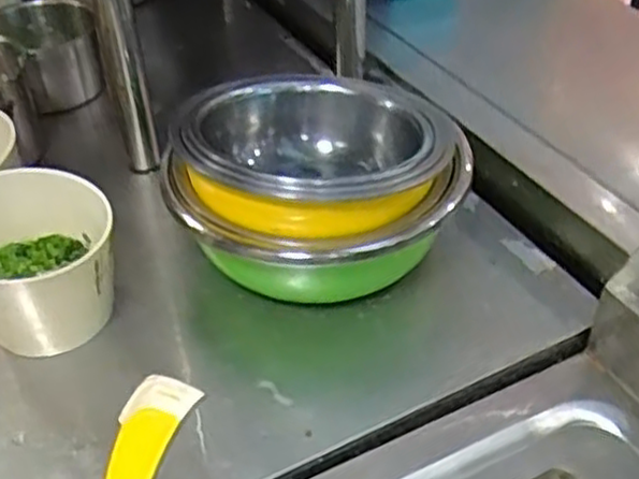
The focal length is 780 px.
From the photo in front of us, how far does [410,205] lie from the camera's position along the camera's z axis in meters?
0.646

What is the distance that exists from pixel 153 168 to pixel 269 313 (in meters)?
0.253

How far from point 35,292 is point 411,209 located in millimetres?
306

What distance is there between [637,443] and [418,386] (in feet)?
0.569

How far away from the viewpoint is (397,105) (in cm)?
70.6

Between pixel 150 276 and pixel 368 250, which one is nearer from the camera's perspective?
pixel 368 250

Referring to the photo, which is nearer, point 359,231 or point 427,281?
point 359,231

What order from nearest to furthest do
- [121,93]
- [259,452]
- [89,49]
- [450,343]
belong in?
[259,452], [450,343], [121,93], [89,49]

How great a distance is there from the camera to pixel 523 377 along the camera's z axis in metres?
0.642

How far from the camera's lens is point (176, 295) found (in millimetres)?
710

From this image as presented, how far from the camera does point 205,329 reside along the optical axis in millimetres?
687

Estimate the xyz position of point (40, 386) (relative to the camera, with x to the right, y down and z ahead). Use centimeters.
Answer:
(-22.7, 11.9, 63.5)

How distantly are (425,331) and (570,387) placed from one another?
0.412 ft

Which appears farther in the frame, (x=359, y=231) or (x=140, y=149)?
(x=140, y=149)

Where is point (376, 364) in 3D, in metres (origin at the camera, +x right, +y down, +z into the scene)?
(0.047, 0.103, 0.643)

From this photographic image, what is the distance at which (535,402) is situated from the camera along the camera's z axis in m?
0.628

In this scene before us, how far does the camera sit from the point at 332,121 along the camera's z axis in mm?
747

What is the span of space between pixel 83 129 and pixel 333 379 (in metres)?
0.505

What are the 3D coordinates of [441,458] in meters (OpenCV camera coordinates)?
(0.093, 0.166, 0.593)

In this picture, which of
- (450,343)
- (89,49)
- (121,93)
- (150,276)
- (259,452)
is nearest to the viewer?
(259,452)

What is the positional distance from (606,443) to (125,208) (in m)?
0.506

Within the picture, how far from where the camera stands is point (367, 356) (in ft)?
2.136

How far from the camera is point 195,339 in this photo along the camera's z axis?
676mm
